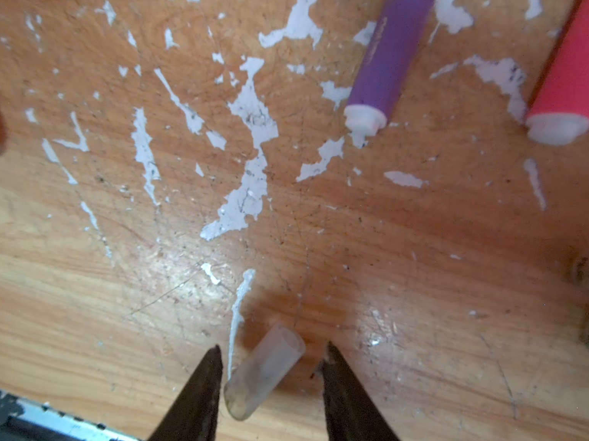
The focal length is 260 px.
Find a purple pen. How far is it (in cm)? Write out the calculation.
Pixel: (392, 46)
Edge pixels: (366, 50), (408, 66)
Size in the image = √((408 − 366)² + (66 − 50)²) = 45 px
True size ≈ 1.5 cm
Distance = focal length × true size / size in the image = 260 × 1.5 / 45 = 8.7 cm
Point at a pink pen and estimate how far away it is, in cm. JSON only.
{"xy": [576, 83], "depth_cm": 8.1}
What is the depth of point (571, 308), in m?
0.098
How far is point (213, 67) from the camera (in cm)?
10.3
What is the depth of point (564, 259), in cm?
9.7
